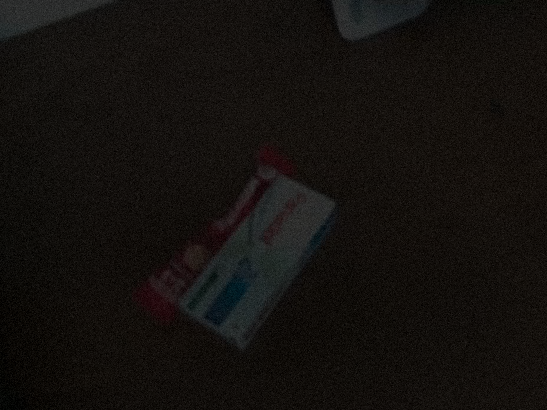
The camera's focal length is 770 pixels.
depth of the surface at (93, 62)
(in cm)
69.1 cm
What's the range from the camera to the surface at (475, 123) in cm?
59.2 cm
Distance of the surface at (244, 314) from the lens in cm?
52.3 cm
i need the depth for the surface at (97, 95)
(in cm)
67.1 cm
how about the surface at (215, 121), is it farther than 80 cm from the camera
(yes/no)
No
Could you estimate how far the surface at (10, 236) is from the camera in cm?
61.3 cm
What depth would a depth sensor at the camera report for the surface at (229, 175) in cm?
60.7 cm
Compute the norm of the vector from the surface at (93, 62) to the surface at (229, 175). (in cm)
18.3 cm
